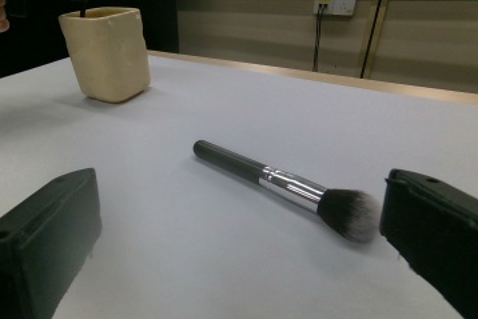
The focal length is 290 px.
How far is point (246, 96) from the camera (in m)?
0.393
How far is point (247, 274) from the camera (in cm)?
17.5
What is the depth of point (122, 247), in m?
0.196
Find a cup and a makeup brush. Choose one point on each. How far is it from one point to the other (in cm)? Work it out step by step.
Cup: at (106, 47), depth ≈ 34.9 cm
Makeup brush: at (347, 208), depth ≈ 18.4 cm
Gap across the image ≈ 27.2 cm
Depth gap = 34.9 - 18.4 = 16.5 cm
Total distance = sqrt(gap across the image^2 + depth gap^2) = sqrt(27.2^2 + 16.5^2) = 31.8 cm
